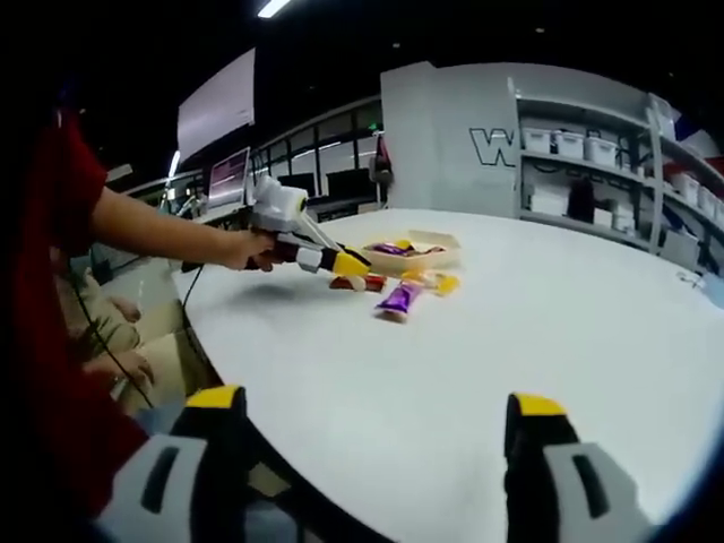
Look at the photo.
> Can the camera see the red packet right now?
Yep.
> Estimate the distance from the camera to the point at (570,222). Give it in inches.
Roughly 58.1 inches.
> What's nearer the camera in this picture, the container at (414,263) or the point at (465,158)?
The container at (414,263).
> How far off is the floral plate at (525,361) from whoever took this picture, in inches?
Not in this picture.
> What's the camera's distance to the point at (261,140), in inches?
Roughly 157.0 inches.
